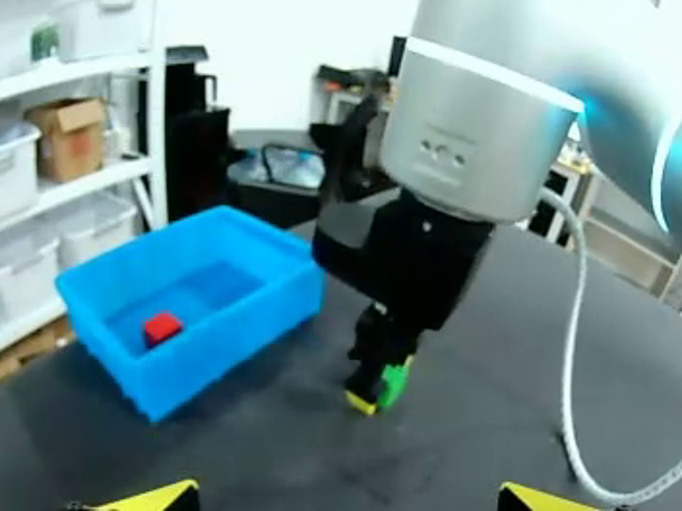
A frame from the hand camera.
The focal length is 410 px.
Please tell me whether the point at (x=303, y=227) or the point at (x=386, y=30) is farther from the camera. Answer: point at (x=386, y=30)
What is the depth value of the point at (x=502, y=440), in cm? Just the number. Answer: 31.5
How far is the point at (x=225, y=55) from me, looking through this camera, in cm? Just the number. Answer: 195.4
